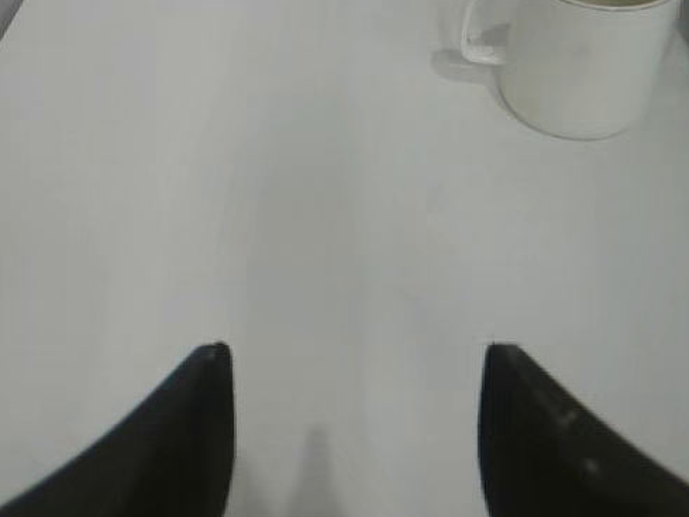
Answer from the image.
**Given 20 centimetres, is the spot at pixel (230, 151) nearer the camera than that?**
no

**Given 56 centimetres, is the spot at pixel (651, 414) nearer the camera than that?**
yes

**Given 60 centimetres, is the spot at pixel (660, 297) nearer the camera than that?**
yes

